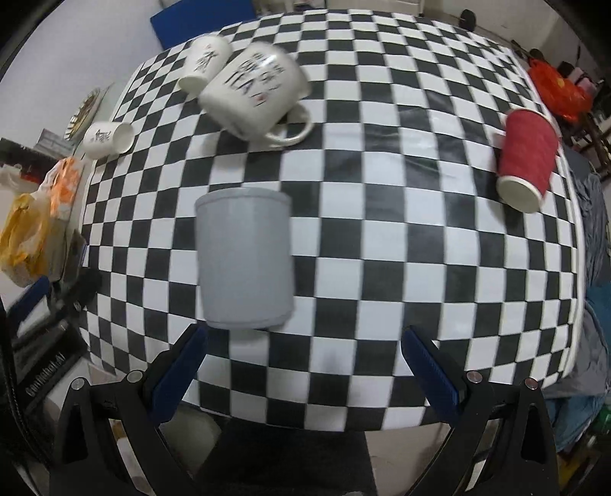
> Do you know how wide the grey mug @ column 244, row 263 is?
3.0 in.
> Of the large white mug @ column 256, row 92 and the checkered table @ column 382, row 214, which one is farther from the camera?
The checkered table.
